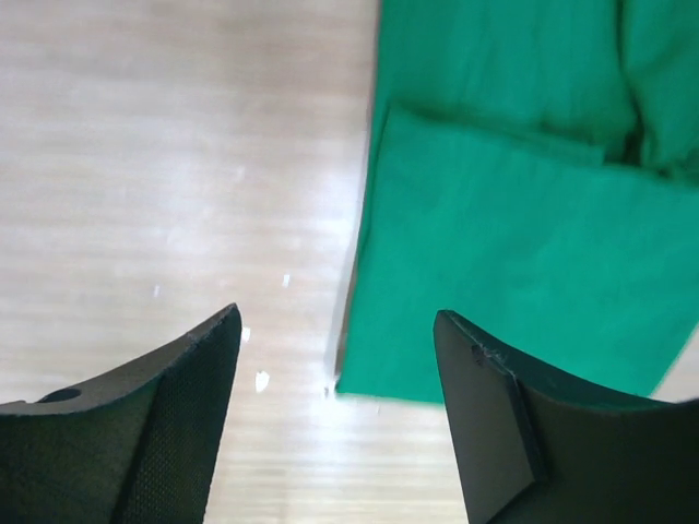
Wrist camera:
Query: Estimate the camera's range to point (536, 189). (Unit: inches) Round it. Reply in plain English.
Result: In camera coordinates, point (536, 189) has a depth of 9 inches.
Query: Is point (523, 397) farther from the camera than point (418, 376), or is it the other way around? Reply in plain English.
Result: Of point (523, 397) and point (418, 376), the more distant from the viewpoint is point (418, 376).
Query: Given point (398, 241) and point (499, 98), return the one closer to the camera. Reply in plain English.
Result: Point (398, 241) and point (499, 98) differ in depth, and the closer of them is point (499, 98).
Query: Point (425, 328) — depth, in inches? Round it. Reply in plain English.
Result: In camera coordinates, point (425, 328) has a depth of 11 inches.
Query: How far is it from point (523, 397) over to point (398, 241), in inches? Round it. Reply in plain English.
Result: Point (523, 397) and point (398, 241) sit about 7 inches from each other.
